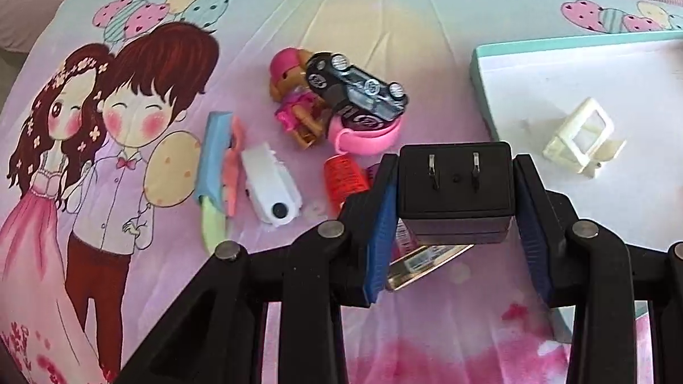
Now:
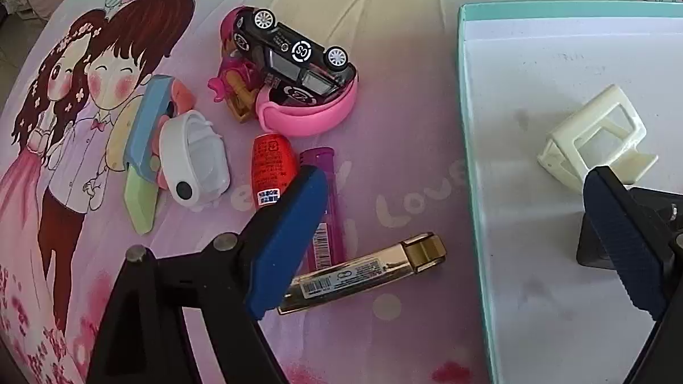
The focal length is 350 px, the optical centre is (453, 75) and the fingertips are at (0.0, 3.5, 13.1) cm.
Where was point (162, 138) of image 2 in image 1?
[247, 167]
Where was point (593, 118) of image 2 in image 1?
[579, 121]
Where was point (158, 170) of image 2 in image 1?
[230, 198]
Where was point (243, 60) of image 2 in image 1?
[308, 95]
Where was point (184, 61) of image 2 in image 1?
[224, 97]
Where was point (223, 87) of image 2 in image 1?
[292, 119]
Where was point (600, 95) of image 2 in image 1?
[582, 104]
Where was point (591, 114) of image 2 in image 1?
[578, 118]
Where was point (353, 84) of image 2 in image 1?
[401, 110]
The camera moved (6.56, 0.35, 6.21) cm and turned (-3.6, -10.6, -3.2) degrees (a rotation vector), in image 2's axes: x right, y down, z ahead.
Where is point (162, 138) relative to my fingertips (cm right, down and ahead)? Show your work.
Match in image 1: (247, 167)
Lens distortion: too large to triangulate
Depth by eye ≈ 13.4 cm
Right of the camera ≈ -15.3 cm
Down from the camera ≈ 3.3 cm
Offset = (right, down, depth) − fingertips = (-15.3, 3.3, 13.4) − (0.0, 3.5, 13.1) = (-15.3, -0.2, 0.3) cm
Between the fingers? no
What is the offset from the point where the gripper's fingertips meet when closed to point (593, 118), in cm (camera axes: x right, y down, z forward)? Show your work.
Match in image 1: (579, 121)
Lens distortion: small
With the camera's turn undone = (579, 121) rotated by (3.6, 10.6, 3.2) degrees = (655, 111)
Shift in x = 655 − 593 = 62 px
Pixels from centre = 655 − 453 = 202 px
Depth = (focal length × move right − pixels from centre × move ahead) / shift = (350 × 6.56 − 202 × 6.21) / 62 = (2296 − 1254.42) / 62 = 1041.58 / 62 = 16.8 cm
Right of the camera ≈ 7.2 cm
Down from the camera ≈ 2.2 cm
Offset = (right, down, depth) − fingertips = (7.2, 2.2, 16.8) − (0.0, 3.5, 13.1) = (7.2, -1.3, 3.7) cm
Between the fingers? no
